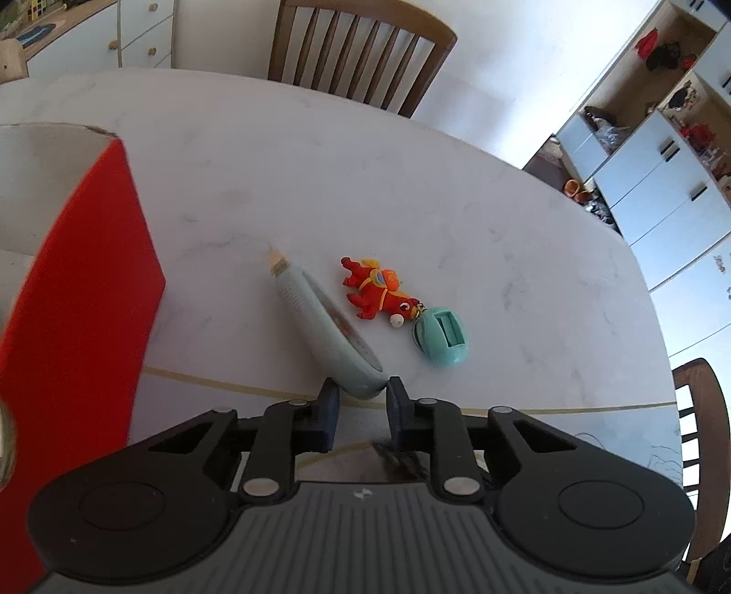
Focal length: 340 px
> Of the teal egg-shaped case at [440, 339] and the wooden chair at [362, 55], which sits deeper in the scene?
wooden chair
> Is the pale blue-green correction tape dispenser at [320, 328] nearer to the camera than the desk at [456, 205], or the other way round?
pale blue-green correction tape dispenser
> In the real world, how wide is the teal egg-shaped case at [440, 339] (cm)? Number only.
3.0
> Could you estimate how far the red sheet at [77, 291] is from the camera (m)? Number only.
0.084
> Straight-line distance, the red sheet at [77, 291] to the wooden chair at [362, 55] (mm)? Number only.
953
